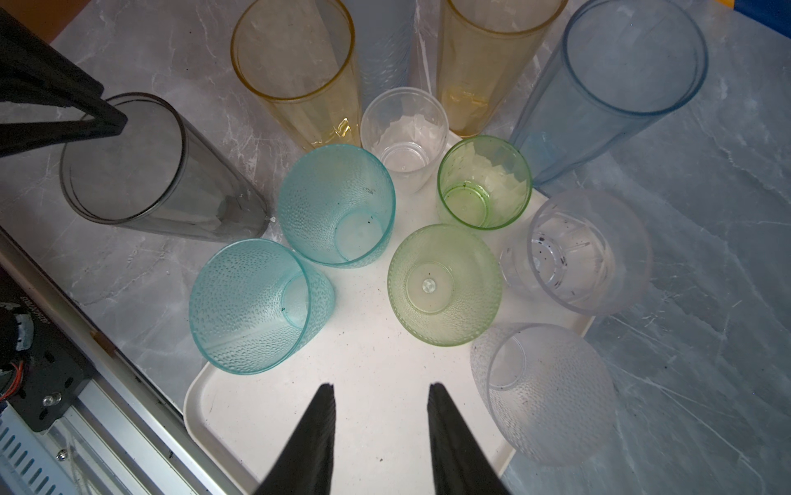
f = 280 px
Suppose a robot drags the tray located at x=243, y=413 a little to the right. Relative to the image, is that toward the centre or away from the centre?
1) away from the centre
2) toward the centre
2
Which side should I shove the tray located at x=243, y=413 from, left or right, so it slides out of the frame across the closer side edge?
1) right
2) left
1
